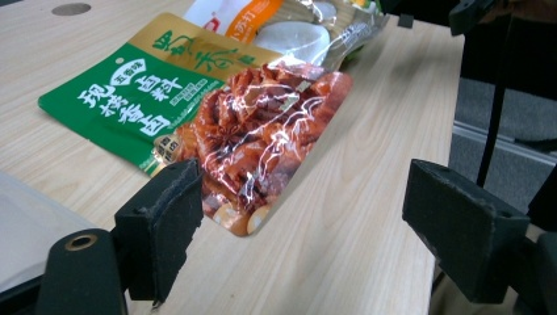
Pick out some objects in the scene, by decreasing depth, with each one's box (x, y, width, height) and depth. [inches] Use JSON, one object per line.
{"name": "clear plastic snack bag", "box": [184, 0, 204, 70], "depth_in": 10.8}
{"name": "green food packet", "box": [38, 13, 242, 163], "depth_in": 9.8}

